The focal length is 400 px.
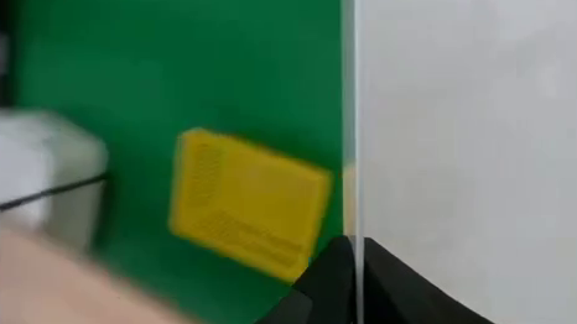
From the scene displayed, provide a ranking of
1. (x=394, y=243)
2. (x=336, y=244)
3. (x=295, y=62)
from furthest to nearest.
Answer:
(x=295, y=62) → (x=394, y=243) → (x=336, y=244)

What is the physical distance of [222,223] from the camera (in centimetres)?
44.9

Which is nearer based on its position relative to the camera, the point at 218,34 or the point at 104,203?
the point at 218,34

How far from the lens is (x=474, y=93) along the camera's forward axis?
0.522 ft

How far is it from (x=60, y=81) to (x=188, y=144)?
0.855ft

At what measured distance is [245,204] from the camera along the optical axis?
0.46 metres

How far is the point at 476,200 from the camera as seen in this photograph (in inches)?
6.23

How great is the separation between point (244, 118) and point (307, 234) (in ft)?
0.48

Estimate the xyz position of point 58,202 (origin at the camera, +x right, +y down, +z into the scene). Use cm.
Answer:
(-27.6, 4.9, 50.3)

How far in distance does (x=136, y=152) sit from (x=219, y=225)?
0.17m

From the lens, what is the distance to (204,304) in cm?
53.6

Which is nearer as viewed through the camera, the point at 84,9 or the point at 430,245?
the point at 430,245

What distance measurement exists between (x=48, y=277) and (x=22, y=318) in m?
0.08

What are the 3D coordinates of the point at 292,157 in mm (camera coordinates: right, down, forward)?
(5, -4, 433)

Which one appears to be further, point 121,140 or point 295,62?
point 121,140

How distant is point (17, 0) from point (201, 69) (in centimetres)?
29.1

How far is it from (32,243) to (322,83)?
319mm

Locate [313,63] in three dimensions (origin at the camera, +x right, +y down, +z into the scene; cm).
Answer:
(2.6, -9.7, 40.4)

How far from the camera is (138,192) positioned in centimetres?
54.3

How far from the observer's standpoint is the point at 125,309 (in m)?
0.36

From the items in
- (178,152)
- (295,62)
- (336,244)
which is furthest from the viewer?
(178,152)

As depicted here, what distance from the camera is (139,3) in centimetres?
47.8

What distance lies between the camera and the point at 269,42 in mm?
420
